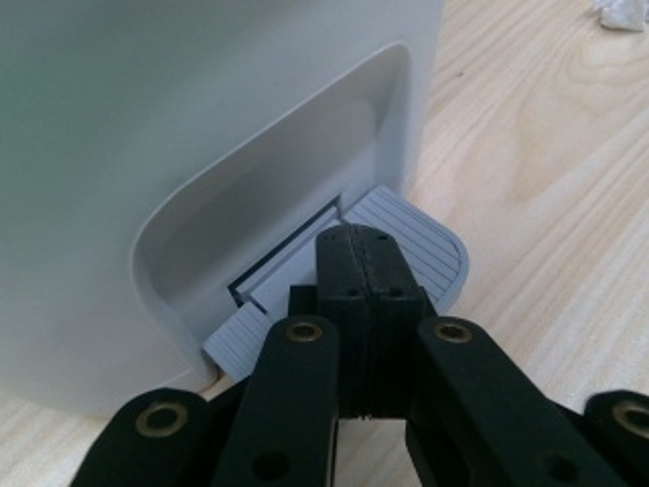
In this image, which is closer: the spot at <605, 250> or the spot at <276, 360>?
the spot at <276, 360>
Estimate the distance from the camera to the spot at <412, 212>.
about 11.7 cm
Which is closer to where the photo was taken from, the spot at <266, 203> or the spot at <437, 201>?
the spot at <266, 203>
